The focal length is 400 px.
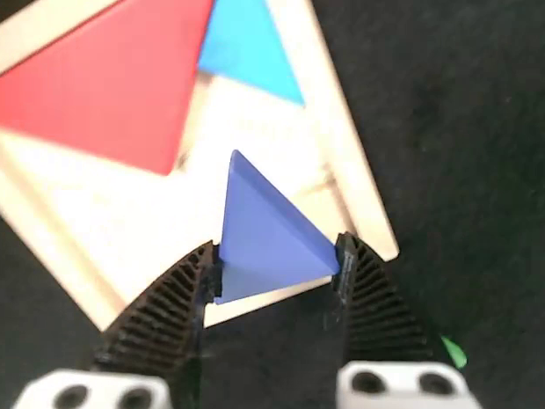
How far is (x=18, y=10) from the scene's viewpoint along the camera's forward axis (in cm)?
11.8

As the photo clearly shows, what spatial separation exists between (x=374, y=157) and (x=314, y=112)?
0.092 feet

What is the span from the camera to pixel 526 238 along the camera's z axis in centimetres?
16.1

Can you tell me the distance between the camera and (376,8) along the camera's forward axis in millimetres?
121

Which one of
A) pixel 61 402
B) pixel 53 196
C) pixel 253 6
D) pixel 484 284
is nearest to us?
pixel 61 402

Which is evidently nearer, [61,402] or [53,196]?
[61,402]

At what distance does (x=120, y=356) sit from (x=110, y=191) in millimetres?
77

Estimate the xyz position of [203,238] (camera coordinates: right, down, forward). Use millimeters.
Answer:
(-27, 13, 156)

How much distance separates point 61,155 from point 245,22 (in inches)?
3.05

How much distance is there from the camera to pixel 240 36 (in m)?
0.118

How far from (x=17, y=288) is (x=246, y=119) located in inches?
4.71

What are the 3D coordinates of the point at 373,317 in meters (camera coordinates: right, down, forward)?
(0.024, 0.027, 0.095)

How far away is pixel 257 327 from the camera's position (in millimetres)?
178

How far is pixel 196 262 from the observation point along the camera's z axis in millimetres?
118

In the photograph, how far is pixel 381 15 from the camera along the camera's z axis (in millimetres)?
122

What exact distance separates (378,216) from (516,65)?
2.63 inches

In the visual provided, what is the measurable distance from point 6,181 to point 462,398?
0.149 meters

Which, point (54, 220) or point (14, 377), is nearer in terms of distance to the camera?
point (54, 220)

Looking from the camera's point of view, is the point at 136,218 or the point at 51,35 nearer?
the point at 51,35

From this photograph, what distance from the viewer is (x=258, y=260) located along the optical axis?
0.400 feet

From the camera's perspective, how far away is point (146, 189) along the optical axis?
0.476 ft

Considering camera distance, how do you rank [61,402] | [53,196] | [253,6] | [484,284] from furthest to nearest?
[484,284] → [53,196] → [253,6] → [61,402]

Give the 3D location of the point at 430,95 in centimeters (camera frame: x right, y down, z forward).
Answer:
(5.3, -3.6, 13.4)
